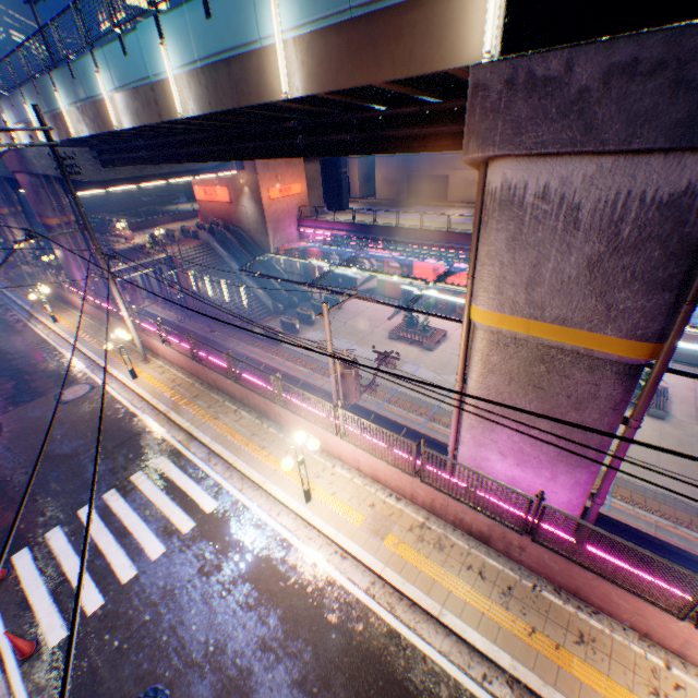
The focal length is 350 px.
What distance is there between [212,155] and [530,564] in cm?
1978

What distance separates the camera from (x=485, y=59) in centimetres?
600

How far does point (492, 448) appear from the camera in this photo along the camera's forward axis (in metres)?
8.88

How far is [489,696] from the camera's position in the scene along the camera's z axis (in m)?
6.15

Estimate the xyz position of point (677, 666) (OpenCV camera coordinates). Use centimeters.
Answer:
(579, 559, 614)

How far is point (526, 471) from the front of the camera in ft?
28.0

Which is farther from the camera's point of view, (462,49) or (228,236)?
(228,236)

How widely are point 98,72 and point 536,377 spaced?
732 inches

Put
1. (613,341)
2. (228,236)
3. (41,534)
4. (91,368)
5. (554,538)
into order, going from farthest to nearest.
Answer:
(228,236)
(91,368)
(41,534)
(554,538)
(613,341)

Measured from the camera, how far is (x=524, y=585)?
741cm

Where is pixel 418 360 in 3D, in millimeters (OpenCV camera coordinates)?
(5135, 849, 25875)

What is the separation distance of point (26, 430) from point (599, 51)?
62.5 feet

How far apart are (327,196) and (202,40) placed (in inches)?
1516

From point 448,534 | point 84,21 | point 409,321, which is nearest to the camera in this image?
point 448,534

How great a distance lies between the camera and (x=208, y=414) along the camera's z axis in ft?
42.3

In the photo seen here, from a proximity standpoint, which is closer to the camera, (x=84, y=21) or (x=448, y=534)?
(x=448, y=534)

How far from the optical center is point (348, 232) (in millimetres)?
35375

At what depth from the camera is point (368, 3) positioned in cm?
677

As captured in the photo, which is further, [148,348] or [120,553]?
[148,348]

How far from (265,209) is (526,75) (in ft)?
111

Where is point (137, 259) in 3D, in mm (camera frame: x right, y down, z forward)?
(-19633, -8371, 32469)

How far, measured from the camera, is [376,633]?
23.1 feet

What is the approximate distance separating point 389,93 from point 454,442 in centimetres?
1012
